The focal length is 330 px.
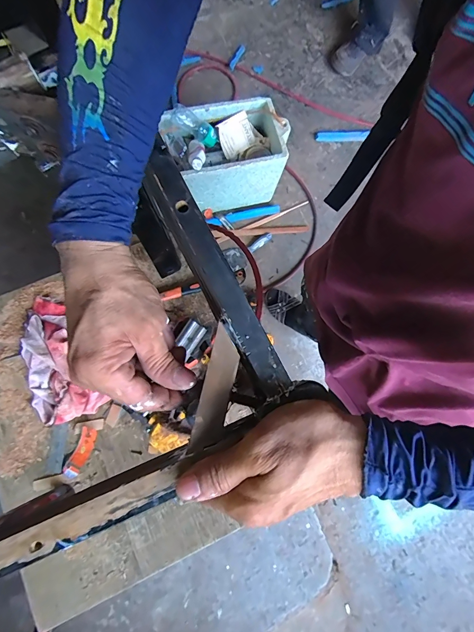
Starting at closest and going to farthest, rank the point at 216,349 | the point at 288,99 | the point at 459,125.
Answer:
the point at 459,125, the point at 216,349, the point at 288,99

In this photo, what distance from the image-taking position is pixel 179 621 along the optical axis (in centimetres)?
97.8

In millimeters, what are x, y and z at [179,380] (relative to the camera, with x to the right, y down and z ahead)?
(-44, 49, 250)

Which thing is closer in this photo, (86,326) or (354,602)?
(86,326)

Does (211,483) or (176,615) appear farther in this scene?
(176,615)

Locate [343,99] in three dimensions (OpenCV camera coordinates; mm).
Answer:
(466, -941, 1433)

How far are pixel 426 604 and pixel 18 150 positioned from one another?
1730 mm

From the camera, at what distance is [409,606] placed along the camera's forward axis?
3.842 ft

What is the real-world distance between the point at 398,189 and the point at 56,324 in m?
0.637

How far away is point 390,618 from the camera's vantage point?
3.779 feet

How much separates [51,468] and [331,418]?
611 millimetres

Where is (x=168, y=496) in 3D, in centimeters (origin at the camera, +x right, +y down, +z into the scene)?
(-4.8, 12.5, 22.9)

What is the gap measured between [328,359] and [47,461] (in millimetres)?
548

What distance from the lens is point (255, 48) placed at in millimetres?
1464

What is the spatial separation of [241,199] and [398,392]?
3.280 ft

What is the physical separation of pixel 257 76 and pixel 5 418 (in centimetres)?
156.7

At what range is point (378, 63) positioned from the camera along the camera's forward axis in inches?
58.32

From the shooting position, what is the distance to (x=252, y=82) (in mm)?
1422

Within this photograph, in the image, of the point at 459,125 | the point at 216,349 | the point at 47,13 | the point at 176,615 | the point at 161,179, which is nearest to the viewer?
the point at 459,125

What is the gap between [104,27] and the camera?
0.658ft

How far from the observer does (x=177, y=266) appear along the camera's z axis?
697 millimetres

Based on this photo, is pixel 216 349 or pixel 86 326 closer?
pixel 86 326

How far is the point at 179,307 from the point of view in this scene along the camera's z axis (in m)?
0.692
